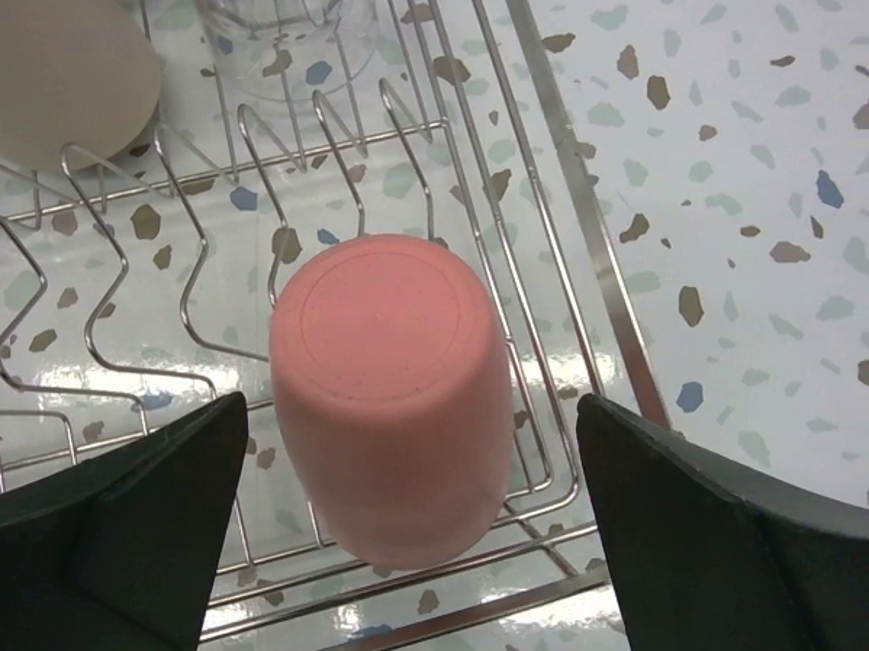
Q: If a perception system reported the beige tumbler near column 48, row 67's side relative to the gripper in the camera view with left and right swapped by a bug, which side would it report, left or right?
A: right
Q: If the salmon-pink cup is handed over to where the beige tumbler sits, which way does it travel in the image, right or left?
A: left
Q: Assuming grippers parked at each side edge of the image and the closer one picks things up, will the left gripper pick up the dish rack near column 83, row 248?
A: yes
Q: If the beige tumbler gets picked up only if it is not farther from the camera than the salmon-pink cup, does the beige tumbler get picked up?
A: no
Q: If you index the photo as a matrix with rows counted from the top, does the beige tumbler sit in an earlier row than the salmon-pink cup?
A: yes
Q: Suppose the lens is sharp at the distance of the salmon-pink cup. Is the beige tumbler blurry from being behind the focus or in front of the focus?
A: behind the focus
